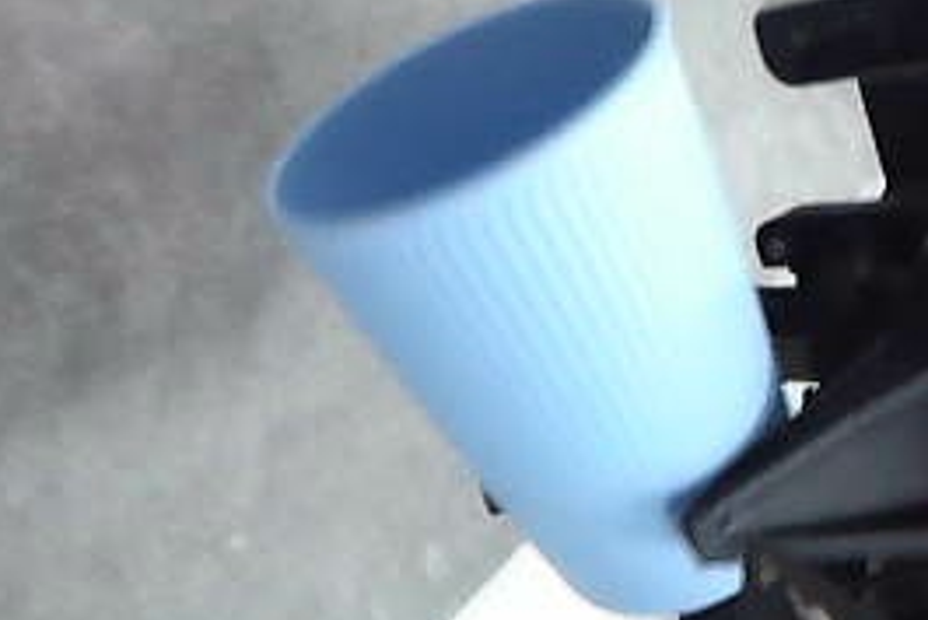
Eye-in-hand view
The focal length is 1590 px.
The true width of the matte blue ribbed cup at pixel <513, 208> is 58 millimetres.
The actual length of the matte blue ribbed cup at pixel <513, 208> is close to 111 millimetres.
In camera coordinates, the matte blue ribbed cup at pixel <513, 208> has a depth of 230 millimetres.
